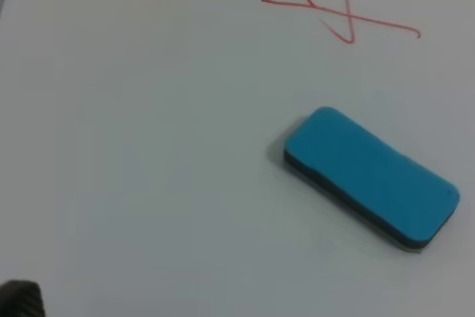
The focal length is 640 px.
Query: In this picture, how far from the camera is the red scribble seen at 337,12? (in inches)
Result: 18.7 in.
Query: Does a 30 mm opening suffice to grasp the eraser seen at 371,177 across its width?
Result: No.
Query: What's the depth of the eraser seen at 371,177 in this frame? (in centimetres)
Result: 40.0 cm.
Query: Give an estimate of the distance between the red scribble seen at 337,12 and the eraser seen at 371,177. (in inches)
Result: 5.6 in.
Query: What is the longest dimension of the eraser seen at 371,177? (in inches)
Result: 4.2 in.
